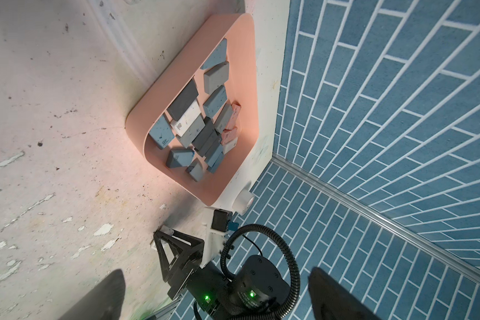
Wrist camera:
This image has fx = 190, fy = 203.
**In the approach direction, what's the distance between the fingertips and the grey eraser at column 216, row 76? Reply in plain English.**
Still 214 mm.

**The grey eraser at column 216, row 76 is the target. How far do I shift sideways and vertically to align? Reply in plain English.**
Approximately 0 mm to the left and 73 mm up.

